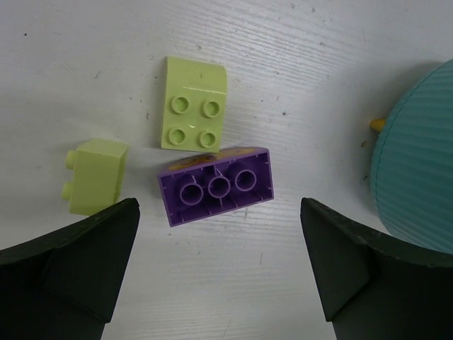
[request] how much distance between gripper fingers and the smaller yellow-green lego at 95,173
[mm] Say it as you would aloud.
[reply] sixty-two millimetres
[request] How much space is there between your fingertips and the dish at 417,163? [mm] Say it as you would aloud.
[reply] one hundred thirteen millimetres
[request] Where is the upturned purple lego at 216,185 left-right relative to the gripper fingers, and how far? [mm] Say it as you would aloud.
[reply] left one millimetre
